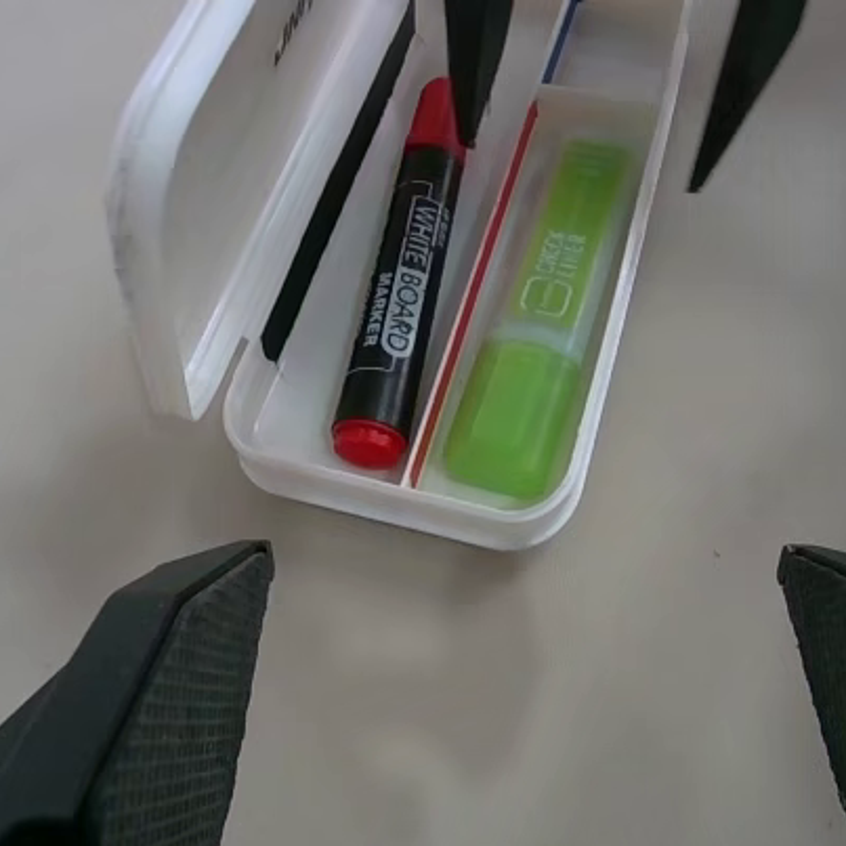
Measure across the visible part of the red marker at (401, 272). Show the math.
Real size ≈ 1.6 cm
Edges: (377, 266), (440, 282)
Size in the image = √((440 - 377)² + (282 - 266)²) = 65 px
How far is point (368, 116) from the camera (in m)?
0.234
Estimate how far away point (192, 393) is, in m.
0.165
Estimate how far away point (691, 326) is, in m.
0.213
